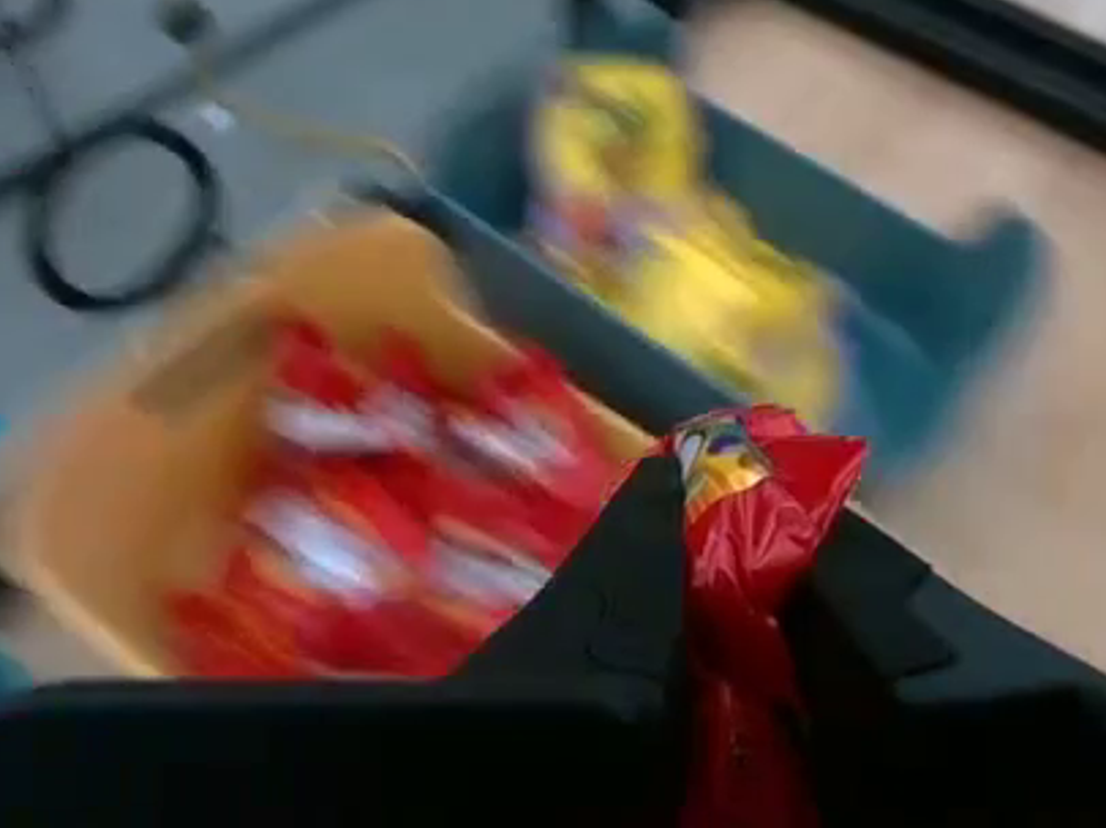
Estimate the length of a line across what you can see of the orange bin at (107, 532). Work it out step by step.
Actual size ≈ 14.5 cm
Opposite edges: (47, 604), (435, 238)
Apparent size = sqrt((435 - 47)^2 + (604 - 238)^2) = 533 px
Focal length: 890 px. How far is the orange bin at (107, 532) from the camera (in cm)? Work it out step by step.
Distance from the camera = focal length * actual size / apparent size = 890 * 14.5 / 533 = 24.2 cm
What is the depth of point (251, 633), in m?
0.237
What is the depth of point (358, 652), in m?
0.232
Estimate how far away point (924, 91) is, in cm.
49.3
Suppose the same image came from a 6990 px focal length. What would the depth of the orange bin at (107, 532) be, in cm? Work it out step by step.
Distance from the camera = focal length * actual size / apparent size = 6990 * 14.5 / 533 = 190.2 cm
